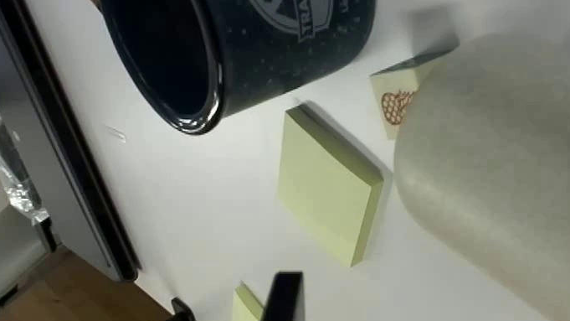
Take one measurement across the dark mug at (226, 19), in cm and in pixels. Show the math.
Physical size ≈ 13.3 cm
Edges: (105, 19), (373, 19)
Apparent size = 373 - 105 = 268 px
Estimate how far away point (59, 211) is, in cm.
93.9
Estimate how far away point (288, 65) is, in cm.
27.4
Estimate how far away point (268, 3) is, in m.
0.252
